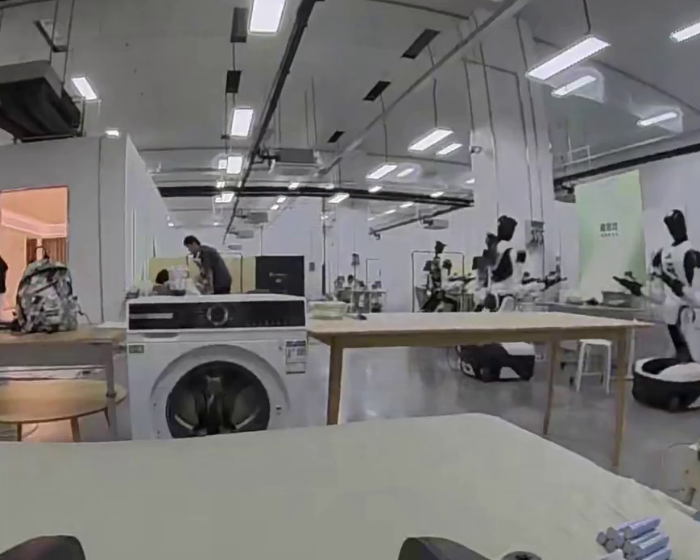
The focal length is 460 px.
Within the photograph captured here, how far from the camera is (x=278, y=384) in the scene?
4.788ft

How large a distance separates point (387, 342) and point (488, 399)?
98.34 inches

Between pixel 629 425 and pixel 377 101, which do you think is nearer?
pixel 629 425

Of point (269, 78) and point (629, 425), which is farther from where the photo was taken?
point (269, 78)

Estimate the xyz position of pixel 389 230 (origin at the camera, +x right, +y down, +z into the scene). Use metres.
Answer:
(0.779, -0.952, 8.930)

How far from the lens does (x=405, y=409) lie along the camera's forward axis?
3.428 meters

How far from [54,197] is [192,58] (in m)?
3.837

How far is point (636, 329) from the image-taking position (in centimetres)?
202.4

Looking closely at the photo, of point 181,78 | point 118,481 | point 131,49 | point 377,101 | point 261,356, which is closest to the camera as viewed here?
point 118,481

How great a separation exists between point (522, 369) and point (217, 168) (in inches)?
275.02

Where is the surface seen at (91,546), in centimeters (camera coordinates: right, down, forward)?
(-31.1, 33.4, 43.9)

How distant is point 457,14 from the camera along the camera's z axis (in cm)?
678.6

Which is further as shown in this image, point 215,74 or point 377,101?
point 377,101

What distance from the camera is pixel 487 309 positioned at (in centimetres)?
465.0

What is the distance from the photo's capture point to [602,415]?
301.9cm

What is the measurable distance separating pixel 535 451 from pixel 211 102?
30.053ft

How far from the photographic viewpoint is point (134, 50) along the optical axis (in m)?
6.964

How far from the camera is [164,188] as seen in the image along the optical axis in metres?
8.417

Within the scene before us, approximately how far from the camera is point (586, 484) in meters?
0.696

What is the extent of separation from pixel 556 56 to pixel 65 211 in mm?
6574

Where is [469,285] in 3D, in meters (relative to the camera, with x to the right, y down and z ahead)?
(1.787, 0.056, 6.788)

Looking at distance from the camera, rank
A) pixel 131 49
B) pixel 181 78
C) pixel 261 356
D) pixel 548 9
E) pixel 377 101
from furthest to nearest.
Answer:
pixel 377 101, pixel 181 78, pixel 131 49, pixel 548 9, pixel 261 356

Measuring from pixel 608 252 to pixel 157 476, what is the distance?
205.06 inches
